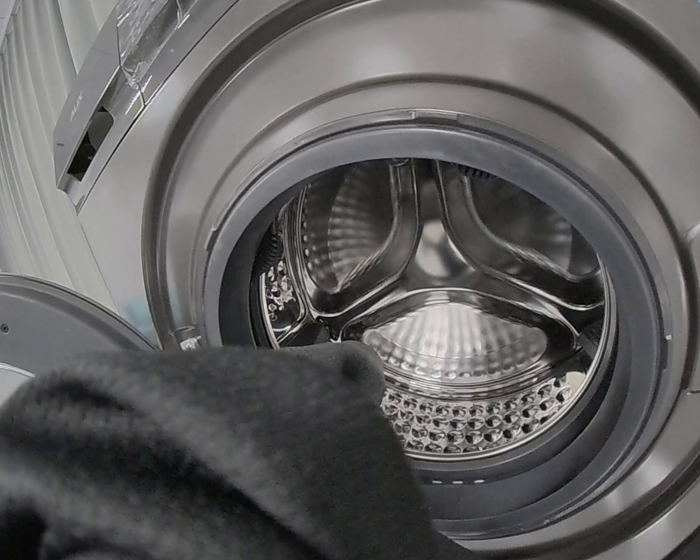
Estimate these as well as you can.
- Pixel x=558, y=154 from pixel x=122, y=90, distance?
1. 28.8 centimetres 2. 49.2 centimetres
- 1. 28.8 centimetres
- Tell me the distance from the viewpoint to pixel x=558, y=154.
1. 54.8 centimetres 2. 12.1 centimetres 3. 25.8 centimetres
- 2. 12.1 centimetres
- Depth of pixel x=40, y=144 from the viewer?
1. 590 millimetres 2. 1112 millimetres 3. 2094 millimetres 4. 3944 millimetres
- 2. 1112 millimetres
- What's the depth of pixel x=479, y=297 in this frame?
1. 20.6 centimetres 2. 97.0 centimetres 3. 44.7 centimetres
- 3. 44.7 centimetres
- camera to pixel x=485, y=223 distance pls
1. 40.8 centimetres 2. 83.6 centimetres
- 1. 40.8 centimetres
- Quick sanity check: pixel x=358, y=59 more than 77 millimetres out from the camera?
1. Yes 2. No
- 1. Yes
